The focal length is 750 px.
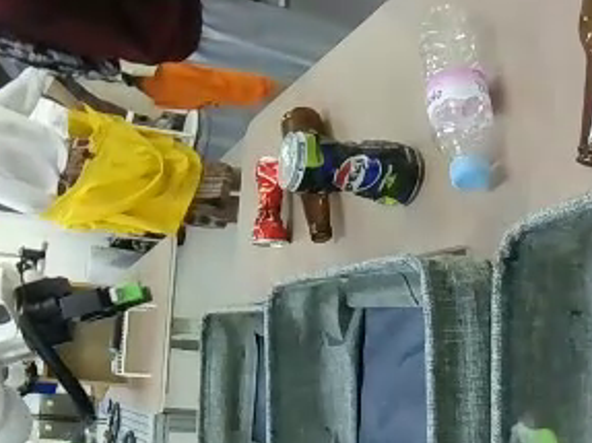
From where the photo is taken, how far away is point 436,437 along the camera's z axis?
0.493 metres

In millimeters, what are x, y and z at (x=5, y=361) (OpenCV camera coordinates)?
(-379, 180, 911)

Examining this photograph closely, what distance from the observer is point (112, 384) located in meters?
2.609

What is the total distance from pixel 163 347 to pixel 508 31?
6.269ft

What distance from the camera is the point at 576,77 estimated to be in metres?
0.517

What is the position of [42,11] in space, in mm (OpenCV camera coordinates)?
(-668, -563, 1854)

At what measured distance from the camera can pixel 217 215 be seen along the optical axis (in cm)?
281.8

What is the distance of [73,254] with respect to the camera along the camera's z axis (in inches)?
204.79

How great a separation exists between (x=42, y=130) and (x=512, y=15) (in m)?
2.098

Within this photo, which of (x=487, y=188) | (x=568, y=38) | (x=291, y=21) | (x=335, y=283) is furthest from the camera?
(x=291, y=21)

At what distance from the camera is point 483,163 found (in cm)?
58.5

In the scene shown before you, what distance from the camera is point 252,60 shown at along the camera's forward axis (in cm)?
227.2

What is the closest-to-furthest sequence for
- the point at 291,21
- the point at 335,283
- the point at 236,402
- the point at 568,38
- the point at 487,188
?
the point at 568,38 < the point at 487,188 < the point at 335,283 < the point at 236,402 < the point at 291,21

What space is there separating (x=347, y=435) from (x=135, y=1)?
157.4 cm

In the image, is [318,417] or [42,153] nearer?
[318,417]

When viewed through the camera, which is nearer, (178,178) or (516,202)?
(516,202)

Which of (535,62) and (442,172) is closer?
(535,62)

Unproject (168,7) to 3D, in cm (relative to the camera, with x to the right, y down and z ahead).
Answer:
(-36.1, -61.1, 204.6)

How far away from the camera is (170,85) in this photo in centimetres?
262.1

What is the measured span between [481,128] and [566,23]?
115mm

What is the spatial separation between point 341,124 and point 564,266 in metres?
0.487

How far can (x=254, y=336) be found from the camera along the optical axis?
1069 millimetres

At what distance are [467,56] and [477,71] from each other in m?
0.032
